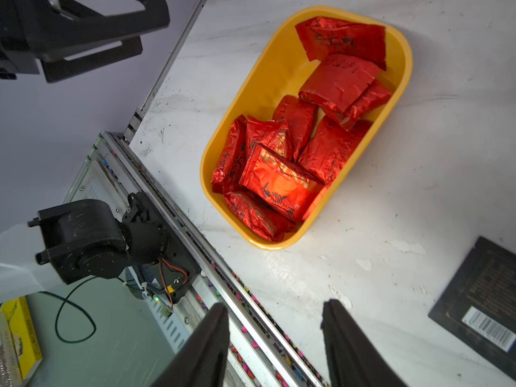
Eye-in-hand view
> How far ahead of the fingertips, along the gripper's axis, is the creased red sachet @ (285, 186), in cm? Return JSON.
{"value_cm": 16.9}
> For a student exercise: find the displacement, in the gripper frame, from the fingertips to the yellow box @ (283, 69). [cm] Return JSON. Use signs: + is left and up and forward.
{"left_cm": -1.0, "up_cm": 9.2, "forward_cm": 26.4}
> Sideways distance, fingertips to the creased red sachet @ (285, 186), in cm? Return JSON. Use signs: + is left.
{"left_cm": -1.2}
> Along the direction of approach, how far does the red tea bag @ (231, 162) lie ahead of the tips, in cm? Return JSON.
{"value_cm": 19.4}
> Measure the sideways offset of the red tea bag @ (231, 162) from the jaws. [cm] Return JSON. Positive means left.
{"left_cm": 5.5}
